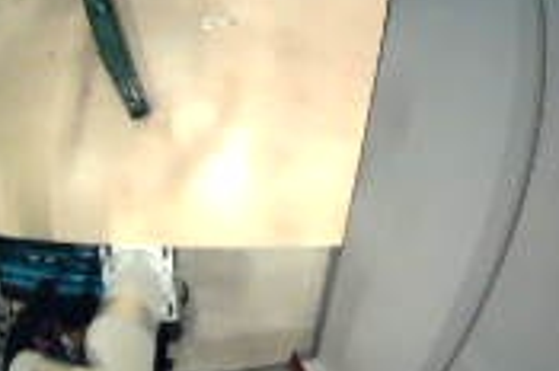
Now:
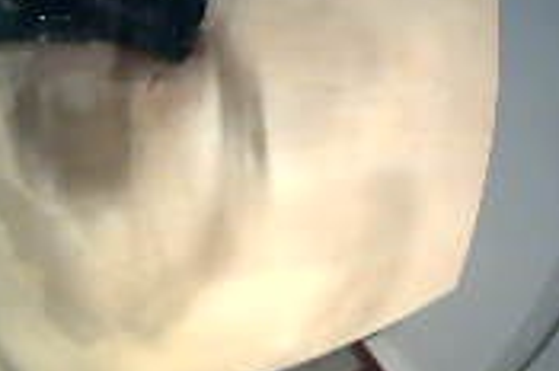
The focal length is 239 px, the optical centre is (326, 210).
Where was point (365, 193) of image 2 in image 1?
[277, 153]
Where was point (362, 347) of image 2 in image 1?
[298, 366]
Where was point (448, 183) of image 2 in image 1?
[327, 165]
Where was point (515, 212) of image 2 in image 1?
[430, 240]
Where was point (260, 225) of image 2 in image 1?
[230, 150]
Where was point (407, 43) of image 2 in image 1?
[307, 95]
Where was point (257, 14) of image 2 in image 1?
[249, 76]
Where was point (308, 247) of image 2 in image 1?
[247, 169]
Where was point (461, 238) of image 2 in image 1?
[341, 206]
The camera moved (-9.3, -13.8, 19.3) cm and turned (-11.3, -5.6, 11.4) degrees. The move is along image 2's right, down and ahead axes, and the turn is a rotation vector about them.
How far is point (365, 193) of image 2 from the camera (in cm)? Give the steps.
Same point in image 1: (277, 153)
Lens distortion: small
Corrected for the turn = (277, 153) rotated by (11.3, 5.6, -11.4) degrees = (283, 111)
Disparity in x = 283 - 365 = -82 px
Pixels from centre = 283 - 326 = -43 px
Depth = (focal length * move right - pixels from centre * move ahead) / disparity = (239 * (-9.3) - (-43) * 19.3) / (-82) = (-2222.7 - (-829.9)) / (-82) = -1392.8 / (-82) = 17.0 cm
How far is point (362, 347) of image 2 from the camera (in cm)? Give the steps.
Same point in image 1: (298, 366)
Lens distortion: too large to triangulate
Estimated depth ≈ 143.5 cm
